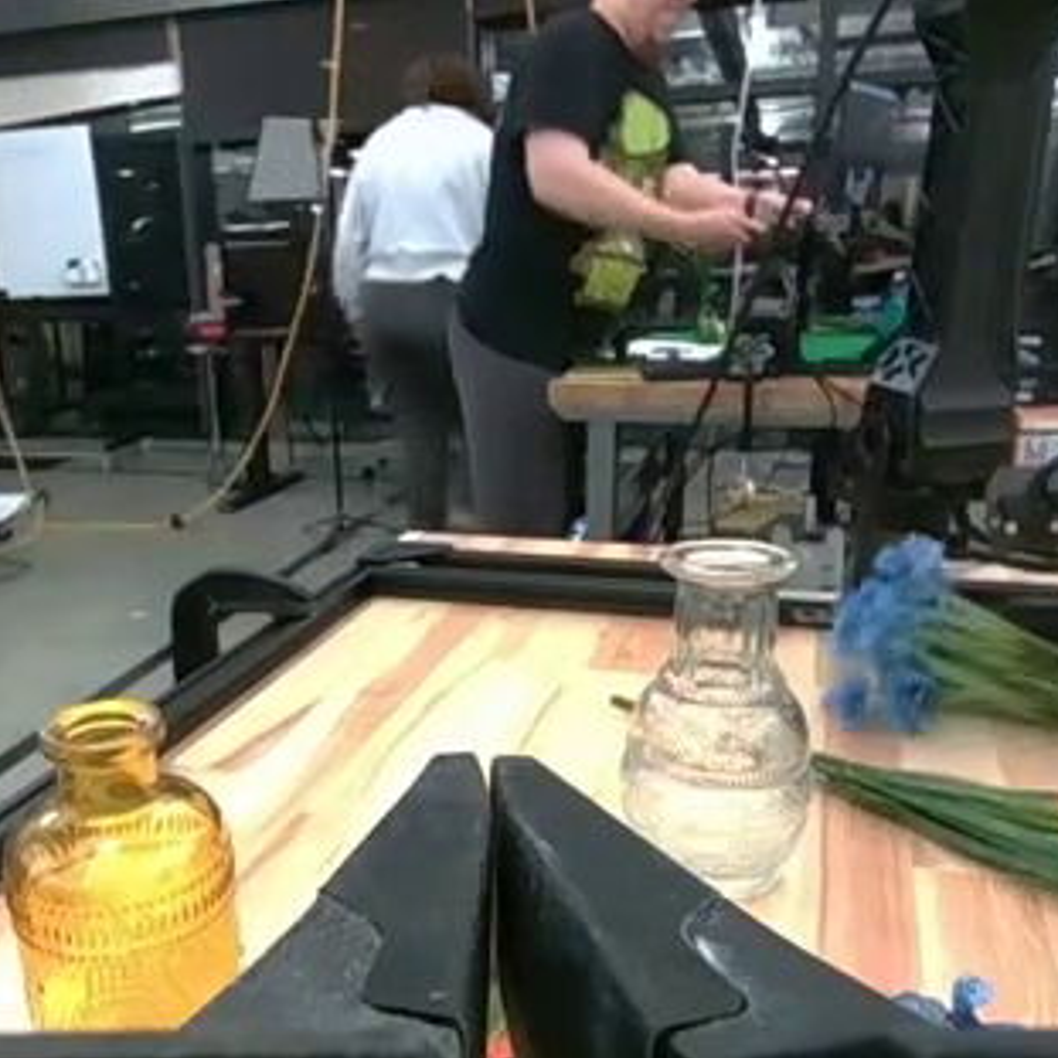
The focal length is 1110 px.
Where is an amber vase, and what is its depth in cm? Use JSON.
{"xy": [127, 889], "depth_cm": 29.2}
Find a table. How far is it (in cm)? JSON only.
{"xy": [705, 399], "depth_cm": 190.4}
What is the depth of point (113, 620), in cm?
345.3
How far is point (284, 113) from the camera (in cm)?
501.0
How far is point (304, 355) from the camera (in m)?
4.77
